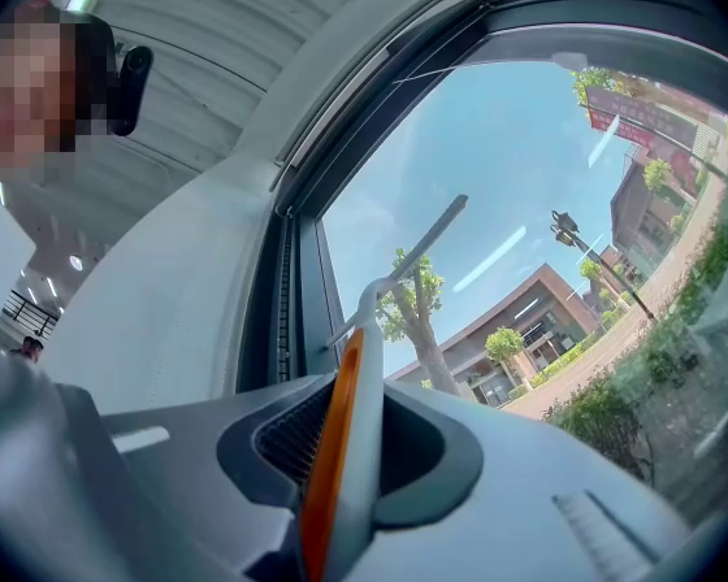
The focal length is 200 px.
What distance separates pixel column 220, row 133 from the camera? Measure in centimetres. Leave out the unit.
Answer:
90.3
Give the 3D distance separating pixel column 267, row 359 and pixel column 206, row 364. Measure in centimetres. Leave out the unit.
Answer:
8.1
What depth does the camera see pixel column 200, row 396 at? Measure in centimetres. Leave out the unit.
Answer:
17.3
